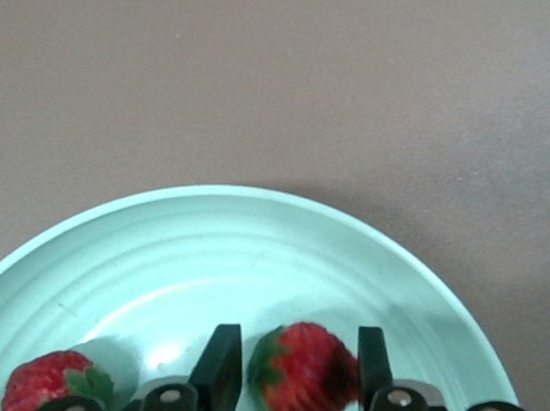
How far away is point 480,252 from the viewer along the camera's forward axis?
0.619 feet

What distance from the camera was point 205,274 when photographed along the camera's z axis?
188mm

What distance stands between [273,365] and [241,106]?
95 millimetres

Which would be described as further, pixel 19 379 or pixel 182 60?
pixel 182 60

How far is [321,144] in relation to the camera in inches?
7.74

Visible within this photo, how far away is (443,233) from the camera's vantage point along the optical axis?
190 millimetres

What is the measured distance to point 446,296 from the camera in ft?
0.525

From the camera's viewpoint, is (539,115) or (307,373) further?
(539,115)

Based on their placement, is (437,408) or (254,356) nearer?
(437,408)

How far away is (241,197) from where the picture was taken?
16.9 centimetres

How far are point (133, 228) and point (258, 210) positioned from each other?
0.137 ft

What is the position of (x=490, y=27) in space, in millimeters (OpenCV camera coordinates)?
(86, -71, 199)

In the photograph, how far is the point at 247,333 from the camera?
7.34 inches

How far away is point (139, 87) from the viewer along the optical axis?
0.203 m

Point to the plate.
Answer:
(234, 239)

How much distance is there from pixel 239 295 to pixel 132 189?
0.056m

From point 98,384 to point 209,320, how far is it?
0.128 ft

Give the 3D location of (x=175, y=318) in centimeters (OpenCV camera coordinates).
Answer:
(-3.4, 3.9, 18.8)
